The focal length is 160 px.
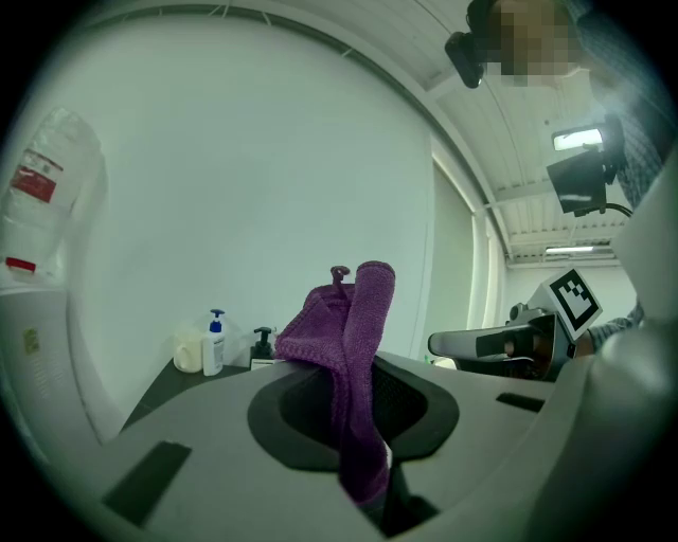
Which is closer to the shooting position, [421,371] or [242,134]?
[421,371]

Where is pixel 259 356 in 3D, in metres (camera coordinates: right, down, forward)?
(-0.234, 0.240, 0.392)

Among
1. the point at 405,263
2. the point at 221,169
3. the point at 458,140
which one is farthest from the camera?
the point at 458,140

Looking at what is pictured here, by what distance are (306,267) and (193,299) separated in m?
0.37

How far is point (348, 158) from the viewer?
637 millimetres

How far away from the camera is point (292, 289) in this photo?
1.719ft

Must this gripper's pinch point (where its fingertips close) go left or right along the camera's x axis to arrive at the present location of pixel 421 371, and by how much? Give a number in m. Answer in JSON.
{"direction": "right", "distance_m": 0.032}

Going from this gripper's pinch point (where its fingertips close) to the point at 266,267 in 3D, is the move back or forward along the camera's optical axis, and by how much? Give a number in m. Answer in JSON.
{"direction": "forward", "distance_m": 0.367}

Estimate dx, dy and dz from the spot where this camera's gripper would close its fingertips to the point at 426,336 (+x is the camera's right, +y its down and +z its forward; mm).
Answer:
(761, 537, 1194)

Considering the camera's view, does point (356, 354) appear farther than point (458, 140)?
No

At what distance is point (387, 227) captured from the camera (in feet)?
2.49

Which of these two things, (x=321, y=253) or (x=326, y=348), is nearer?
(x=326, y=348)

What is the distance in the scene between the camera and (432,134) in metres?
1.16

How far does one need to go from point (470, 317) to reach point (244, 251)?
9.195 ft

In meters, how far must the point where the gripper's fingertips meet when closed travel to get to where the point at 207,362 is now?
0.44

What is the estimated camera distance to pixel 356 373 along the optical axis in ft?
0.27

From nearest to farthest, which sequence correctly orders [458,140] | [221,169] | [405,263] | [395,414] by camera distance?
[395,414] → [221,169] → [405,263] → [458,140]

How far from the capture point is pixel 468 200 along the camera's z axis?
1.88m

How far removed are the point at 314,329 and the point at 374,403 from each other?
2.43 inches

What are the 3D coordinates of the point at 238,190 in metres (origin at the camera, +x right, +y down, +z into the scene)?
(-0.325, -0.258, 0.421)

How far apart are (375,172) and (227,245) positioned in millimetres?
732

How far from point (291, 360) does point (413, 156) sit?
1.31 metres

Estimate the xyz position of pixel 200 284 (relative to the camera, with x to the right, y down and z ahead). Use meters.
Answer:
(-0.405, 0.036, 0.371)

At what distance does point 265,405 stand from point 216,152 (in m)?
0.66

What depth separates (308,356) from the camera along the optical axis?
0.08m

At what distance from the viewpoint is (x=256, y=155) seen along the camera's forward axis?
1.444 ft

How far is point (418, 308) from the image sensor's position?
0.90m
